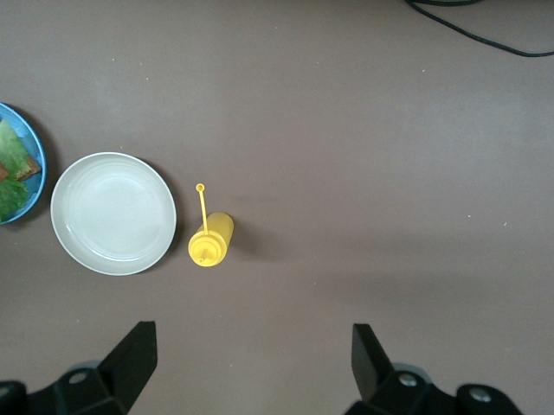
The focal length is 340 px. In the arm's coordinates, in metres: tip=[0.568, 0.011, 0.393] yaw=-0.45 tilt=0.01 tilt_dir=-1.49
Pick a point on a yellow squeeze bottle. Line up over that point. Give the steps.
Yellow squeeze bottle: at (209, 244)
Spot straight below the gripper: (268, 215)
Error right in the image ≈ -0.072 m
Error up in the image ≈ -0.016 m
Image right, in the arm's axes = (cos(yaw), sin(yaw)) = (cos(-0.45), sin(-0.45)) = (0.900, -0.435)
Image up, in the arm's axes = (-sin(yaw), cos(yaw)) = (0.435, 0.900)
Move = error right × image right + error up × image up = -0.072 × (0.900, -0.435) + (-0.016) × (0.435, 0.900) = (-0.072, 0.017) m
Target = tip + move = (0.568, 0.011) + (-0.072, 0.017) = (0.496, 0.028) m
Distance to move = √((-0.072)² + 0.017²) = 0.074 m
Lined up before the move (within 0.02 m)? 0.074 ≥ 0.02, so no
